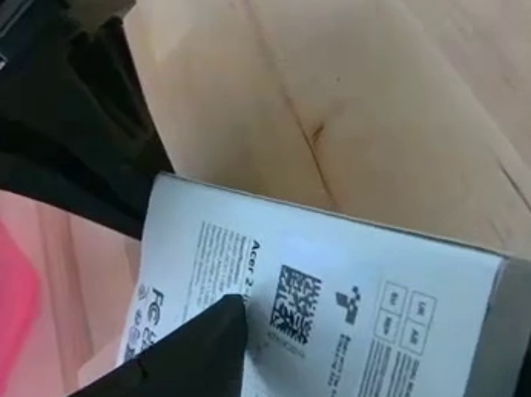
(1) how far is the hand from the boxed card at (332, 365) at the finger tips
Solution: 21 millimeters.
